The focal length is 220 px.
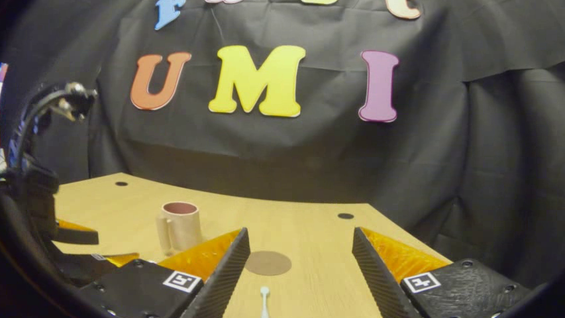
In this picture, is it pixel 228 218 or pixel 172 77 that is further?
pixel 172 77

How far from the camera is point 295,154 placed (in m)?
0.756

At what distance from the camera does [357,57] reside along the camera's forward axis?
67.8 cm

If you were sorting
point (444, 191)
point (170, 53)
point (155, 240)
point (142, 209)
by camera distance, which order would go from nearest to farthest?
point (155, 240) < point (142, 209) < point (444, 191) < point (170, 53)

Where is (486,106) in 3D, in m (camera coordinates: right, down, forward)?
(0.747, -0.191, 0.489)

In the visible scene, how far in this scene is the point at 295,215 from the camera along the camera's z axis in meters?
0.626

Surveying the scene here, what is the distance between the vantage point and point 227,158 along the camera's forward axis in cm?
77.7

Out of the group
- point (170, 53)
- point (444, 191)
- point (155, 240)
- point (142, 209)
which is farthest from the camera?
point (170, 53)

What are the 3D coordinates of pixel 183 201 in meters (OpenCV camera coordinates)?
(-0.334, 0.167, 0.656)

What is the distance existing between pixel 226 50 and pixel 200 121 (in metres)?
0.350

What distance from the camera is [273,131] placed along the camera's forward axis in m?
0.752

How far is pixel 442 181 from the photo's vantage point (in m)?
0.667

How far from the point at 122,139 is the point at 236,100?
62.6 cm

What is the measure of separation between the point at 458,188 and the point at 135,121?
1.442m

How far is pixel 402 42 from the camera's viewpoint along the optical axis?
623mm

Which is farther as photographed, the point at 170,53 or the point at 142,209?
the point at 170,53

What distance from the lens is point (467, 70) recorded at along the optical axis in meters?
0.544

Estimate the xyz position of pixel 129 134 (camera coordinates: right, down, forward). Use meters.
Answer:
(-0.722, -0.103, 0.804)

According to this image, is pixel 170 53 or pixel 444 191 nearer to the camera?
pixel 444 191

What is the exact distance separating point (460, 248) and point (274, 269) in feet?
2.704

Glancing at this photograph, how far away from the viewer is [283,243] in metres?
0.442

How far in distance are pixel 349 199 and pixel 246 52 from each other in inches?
30.27

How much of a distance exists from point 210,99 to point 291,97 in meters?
0.317
